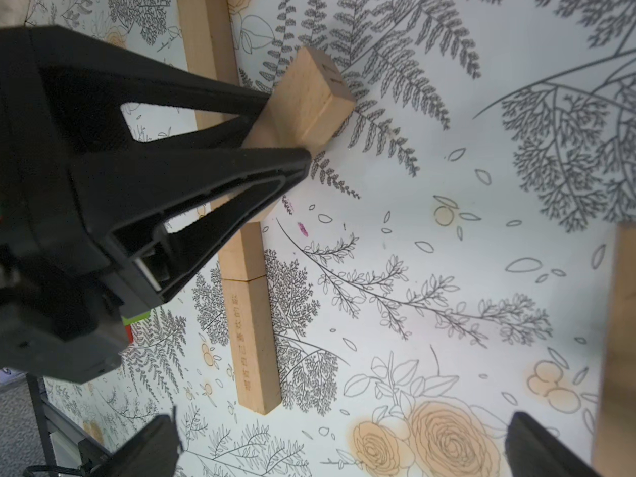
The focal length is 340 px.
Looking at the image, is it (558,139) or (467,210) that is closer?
(558,139)

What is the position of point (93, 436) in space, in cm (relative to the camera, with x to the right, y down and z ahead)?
(-30.2, 24.9, 47.5)

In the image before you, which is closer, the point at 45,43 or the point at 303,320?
the point at 45,43

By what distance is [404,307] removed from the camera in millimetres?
146

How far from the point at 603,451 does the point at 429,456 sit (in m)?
0.070

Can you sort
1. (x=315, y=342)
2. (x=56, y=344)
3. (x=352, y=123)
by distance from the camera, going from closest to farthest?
(x=56, y=344)
(x=352, y=123)
(x=315, y=342)

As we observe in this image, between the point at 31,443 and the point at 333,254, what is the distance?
0.741m

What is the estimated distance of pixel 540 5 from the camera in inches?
3.95

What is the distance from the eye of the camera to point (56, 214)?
0.275ft

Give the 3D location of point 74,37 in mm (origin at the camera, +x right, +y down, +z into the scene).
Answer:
(-75, -58, 110)

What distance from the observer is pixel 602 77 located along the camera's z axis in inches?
3.68

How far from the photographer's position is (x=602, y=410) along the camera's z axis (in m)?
0.095

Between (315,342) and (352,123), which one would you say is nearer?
(352,123)

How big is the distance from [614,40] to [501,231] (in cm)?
5.9

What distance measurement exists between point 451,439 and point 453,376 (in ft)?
0.091

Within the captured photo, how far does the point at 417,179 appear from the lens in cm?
13.3

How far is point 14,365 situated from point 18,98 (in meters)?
0.063

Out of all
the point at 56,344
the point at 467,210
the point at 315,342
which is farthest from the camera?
the point at 315,342

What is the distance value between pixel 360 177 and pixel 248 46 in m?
0.093

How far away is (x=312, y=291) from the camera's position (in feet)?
0.585

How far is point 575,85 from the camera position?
9.8 cm

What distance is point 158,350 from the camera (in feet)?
1.003

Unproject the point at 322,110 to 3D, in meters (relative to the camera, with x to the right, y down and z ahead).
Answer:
(0.002, -0.045, 0.127)
